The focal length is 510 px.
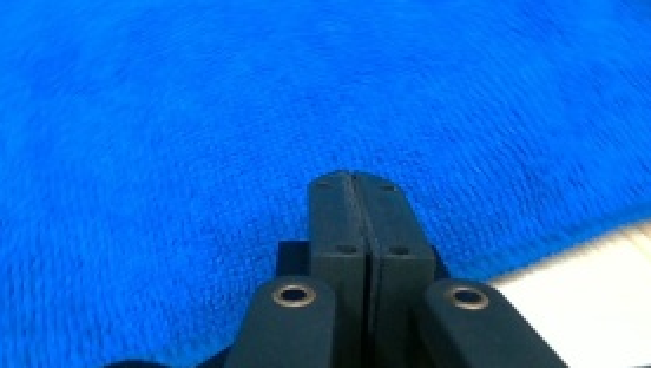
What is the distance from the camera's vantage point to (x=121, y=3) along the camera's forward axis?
0.649 ft

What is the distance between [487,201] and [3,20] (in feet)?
0.62

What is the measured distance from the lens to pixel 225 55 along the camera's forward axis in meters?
0.18

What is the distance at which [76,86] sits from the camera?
180 millimetres

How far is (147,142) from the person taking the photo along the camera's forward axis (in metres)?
0.17

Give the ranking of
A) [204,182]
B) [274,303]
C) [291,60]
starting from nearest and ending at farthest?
[274,303], [204,182], [291,60]

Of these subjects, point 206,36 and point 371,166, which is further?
point 206,36

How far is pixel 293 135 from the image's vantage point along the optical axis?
16.9 cm

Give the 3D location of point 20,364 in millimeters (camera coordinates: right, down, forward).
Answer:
(-77, 45, 124)

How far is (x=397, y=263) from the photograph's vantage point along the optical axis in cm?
7.7

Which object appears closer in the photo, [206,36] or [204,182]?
[204,182]

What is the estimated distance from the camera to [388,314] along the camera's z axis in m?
0.08

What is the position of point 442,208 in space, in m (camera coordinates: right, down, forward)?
(0.034, 0.007, 0.150)

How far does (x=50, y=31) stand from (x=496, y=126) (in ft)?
0.55

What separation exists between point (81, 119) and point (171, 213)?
0.05 m

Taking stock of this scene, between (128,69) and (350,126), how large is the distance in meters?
0.08

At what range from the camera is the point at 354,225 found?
3.44 inches

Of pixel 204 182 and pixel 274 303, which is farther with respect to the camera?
pixel 204 182

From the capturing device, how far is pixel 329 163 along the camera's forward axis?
0.534ft

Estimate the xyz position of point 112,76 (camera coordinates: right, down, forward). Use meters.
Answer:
(-0.077, -0.038, 0.182)

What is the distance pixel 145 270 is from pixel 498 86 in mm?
128

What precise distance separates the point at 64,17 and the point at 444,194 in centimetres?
15.7

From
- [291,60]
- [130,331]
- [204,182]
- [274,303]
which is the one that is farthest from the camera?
[291,60]
